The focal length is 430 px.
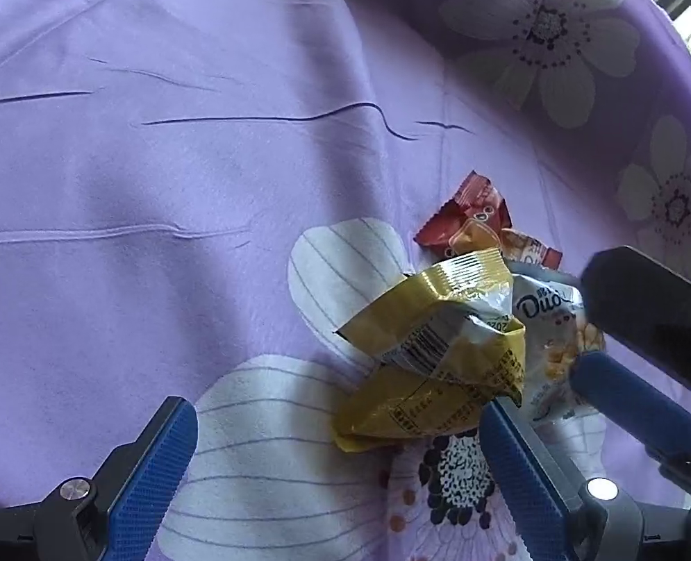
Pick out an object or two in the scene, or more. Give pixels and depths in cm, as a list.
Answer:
- purple floral cloth (150, 201): 14.1 cm
- crumpled yellow packet (435, 361): 13.1 cm

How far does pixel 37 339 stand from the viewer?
0.335 feet

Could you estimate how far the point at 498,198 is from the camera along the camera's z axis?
219mm

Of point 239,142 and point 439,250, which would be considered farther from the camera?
point 439,250

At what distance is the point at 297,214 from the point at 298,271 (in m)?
0.027

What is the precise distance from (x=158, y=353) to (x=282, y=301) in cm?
4.9

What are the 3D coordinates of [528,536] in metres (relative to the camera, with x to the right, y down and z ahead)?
(0.040, 0.055, 0.075)

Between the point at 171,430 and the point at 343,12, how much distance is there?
0.894ft

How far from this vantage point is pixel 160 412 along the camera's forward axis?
98 millimetres

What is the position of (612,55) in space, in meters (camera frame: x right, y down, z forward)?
(0.293, -0.247, 0.356)

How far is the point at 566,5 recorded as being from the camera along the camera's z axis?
333mm

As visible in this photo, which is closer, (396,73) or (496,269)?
(496,269)

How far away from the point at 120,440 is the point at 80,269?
0.182 ft

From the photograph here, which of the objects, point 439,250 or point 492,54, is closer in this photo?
point 439,250

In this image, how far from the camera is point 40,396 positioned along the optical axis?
0.096 metres

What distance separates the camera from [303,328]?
15.3 cm

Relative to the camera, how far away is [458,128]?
0.933 ft

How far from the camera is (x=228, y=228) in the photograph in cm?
15.3
